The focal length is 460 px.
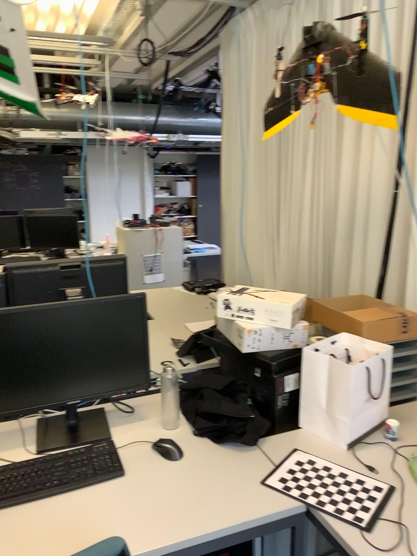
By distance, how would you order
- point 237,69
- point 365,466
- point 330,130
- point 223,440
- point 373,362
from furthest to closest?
point 237,69, point 330,130, point 373,362, point 223,440, point 365,466

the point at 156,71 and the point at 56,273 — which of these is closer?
the point at 56,273

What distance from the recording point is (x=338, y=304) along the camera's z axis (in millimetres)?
1996

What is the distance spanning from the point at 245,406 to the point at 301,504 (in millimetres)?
414

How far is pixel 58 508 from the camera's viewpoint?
1254 mm

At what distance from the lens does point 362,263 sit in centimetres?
245

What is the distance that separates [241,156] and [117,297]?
7.65ft

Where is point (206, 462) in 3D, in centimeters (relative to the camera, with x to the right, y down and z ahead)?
(0, 60, 146)

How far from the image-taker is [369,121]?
1.48m

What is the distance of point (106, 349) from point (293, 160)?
6.21ft

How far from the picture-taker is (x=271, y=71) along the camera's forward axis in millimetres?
3123

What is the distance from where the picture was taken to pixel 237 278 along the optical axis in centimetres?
394

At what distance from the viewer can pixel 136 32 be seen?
13.1 feet

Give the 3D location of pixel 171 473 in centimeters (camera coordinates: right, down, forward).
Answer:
(-11, 61, 140)

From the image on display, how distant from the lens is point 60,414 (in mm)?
1778

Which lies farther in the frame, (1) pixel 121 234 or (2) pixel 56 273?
(1) pixel 121 234

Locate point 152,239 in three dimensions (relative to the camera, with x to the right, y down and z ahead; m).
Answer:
(-0.56, -0.33, 4.69)

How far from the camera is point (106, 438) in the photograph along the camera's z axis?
1.58 m

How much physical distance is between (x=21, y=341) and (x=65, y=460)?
0.41m

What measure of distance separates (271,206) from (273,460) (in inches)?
85.7

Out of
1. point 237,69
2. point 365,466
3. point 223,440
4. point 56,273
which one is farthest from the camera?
point 237,69

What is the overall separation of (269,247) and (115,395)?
203 cm

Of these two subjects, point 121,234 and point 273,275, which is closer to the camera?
point 273,275
